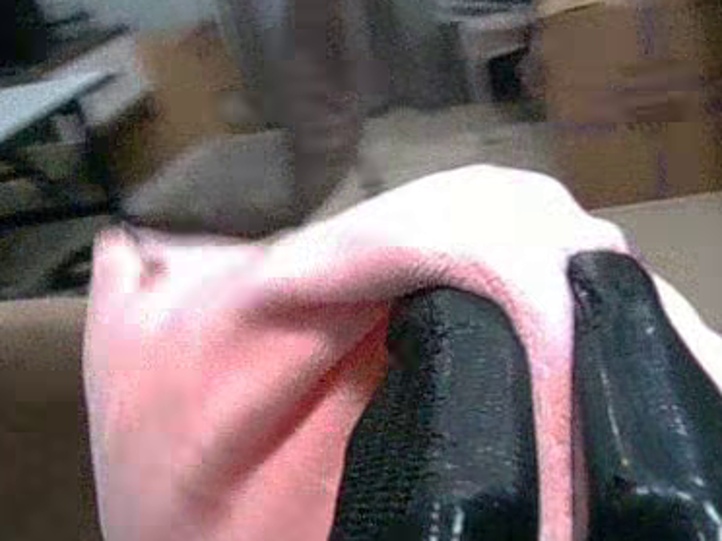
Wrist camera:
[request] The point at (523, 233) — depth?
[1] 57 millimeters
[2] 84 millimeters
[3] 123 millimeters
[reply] [2] 84 millimeters
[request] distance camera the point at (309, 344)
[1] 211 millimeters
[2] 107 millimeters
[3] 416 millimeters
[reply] [2] 107 millimeters
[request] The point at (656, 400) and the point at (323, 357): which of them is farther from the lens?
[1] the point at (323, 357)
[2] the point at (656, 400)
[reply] [1] the point at (323, 357)
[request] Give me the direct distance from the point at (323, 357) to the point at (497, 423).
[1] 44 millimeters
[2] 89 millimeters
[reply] [1] 44 millimeters
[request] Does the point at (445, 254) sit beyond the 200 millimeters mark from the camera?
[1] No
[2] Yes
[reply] [1] No
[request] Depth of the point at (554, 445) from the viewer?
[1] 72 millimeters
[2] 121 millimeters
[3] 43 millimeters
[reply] [1] 72 millimeters
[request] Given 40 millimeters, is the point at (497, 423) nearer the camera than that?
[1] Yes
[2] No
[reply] [2] No
